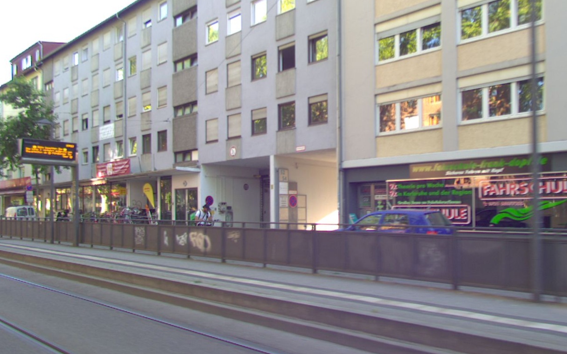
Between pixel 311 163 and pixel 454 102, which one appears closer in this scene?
pixel 454 102

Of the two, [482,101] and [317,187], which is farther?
[317,187]

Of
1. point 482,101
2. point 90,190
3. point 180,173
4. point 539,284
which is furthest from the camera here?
point 90,190

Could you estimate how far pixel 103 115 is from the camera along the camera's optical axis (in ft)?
121

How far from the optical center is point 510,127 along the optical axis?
14.8 m

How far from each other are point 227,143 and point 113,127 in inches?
544

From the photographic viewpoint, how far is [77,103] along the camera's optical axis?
40267 millimetres

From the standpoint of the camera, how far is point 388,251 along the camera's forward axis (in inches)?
299

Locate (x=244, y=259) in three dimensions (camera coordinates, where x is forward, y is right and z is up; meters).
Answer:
(10.17, -0.85, -1.77)

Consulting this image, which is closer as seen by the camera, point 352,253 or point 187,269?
point 352,253

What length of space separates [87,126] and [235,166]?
1716 cm

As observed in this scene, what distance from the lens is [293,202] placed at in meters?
23.5

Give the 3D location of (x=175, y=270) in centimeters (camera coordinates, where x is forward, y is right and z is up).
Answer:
(948, -217, -184)

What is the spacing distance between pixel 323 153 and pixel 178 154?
11514 millimetres

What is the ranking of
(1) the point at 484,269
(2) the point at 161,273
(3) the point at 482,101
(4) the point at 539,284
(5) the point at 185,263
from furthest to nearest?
(3) the point at 482,101
(5) the point at 185,263
(2) the point at 161,273
(1) the point at 484,269
(4) the point at 539,284

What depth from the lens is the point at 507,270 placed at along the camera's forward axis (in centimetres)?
626

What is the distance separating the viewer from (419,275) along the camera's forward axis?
7.15 metres

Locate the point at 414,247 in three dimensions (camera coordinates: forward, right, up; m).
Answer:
(7.25, 2.10, -1.09)

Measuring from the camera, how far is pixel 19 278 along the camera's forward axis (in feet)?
36.0

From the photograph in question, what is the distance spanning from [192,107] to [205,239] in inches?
725

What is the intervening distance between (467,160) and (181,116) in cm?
1846

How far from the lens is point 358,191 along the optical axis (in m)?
19.8

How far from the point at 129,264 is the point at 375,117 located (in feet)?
38.0
